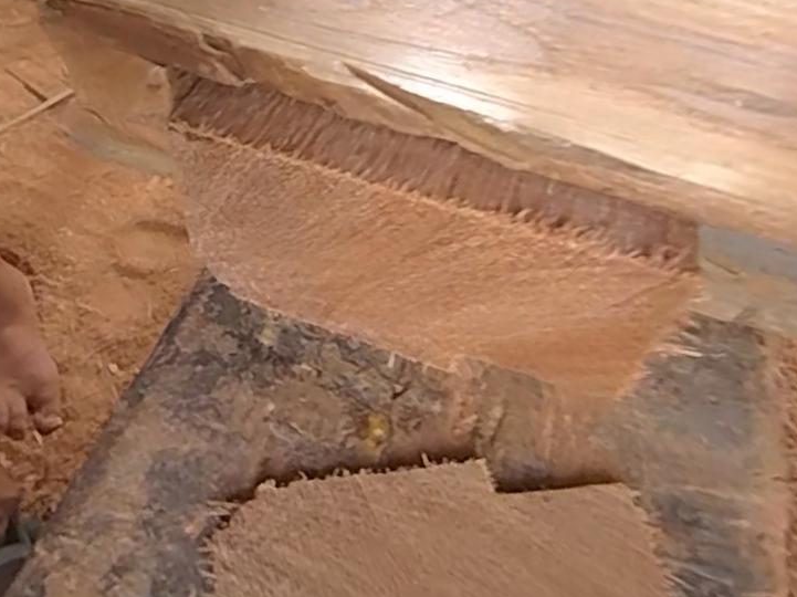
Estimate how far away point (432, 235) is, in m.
0.145
